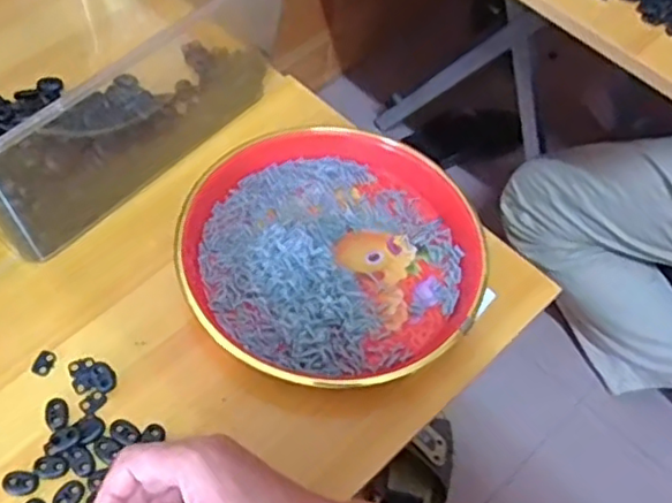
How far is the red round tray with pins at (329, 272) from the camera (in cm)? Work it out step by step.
Opposite edges: (174, 252), (486, 252)
Physical size ≈ 23.4 cm
Size in the image = 486 - 174 = 312 px
Focal length ≈ 710 px
Distance = focal length × physical size / size in the image = 710 × 23.4 / 312 = 53.2 cm
